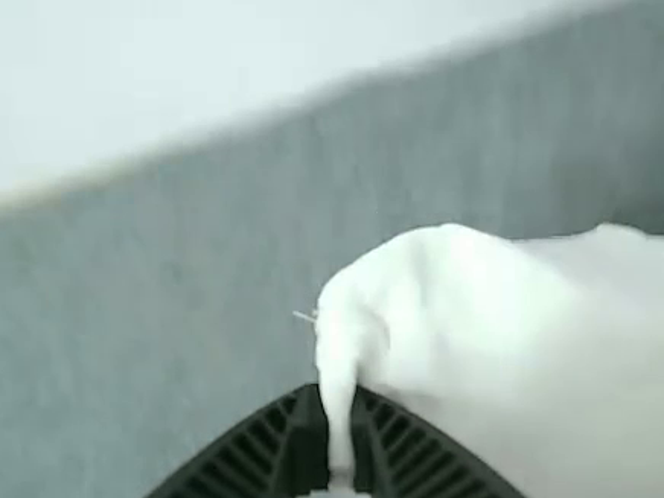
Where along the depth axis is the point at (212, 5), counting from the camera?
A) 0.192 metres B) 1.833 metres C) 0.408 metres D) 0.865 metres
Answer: C
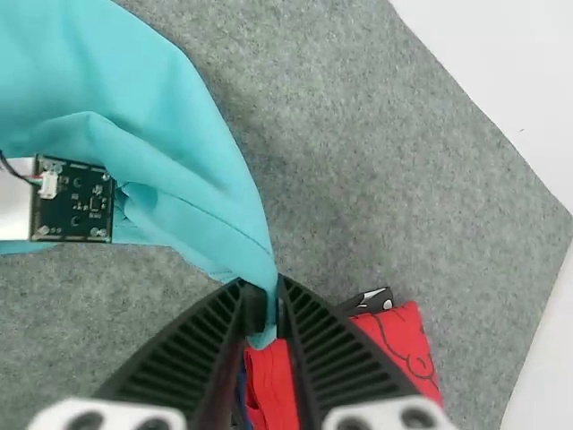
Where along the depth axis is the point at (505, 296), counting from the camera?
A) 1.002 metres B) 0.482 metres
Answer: B
